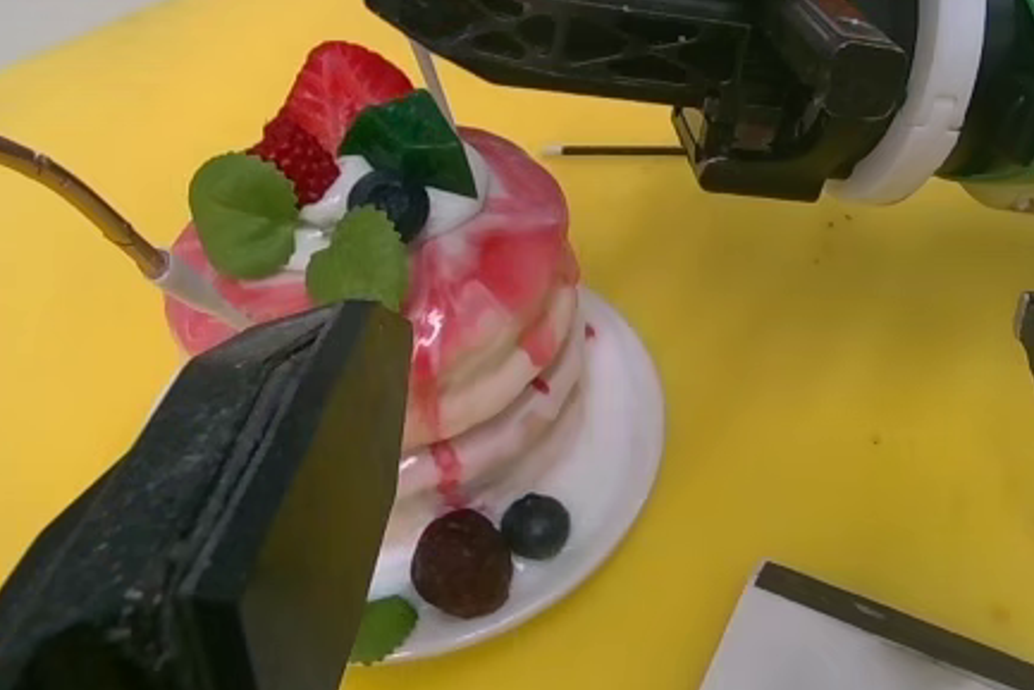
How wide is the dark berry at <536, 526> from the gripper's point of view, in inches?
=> 0.6 inches
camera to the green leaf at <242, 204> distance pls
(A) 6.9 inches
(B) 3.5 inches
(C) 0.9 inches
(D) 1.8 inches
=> (A)
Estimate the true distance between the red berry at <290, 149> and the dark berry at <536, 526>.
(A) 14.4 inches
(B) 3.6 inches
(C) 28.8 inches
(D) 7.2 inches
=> (B)
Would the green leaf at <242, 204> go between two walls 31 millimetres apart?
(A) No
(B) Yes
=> (B)
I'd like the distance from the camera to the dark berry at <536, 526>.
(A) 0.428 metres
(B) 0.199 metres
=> (B)
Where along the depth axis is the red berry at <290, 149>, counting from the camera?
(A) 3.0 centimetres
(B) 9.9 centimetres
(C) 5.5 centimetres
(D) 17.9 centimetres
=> (D)
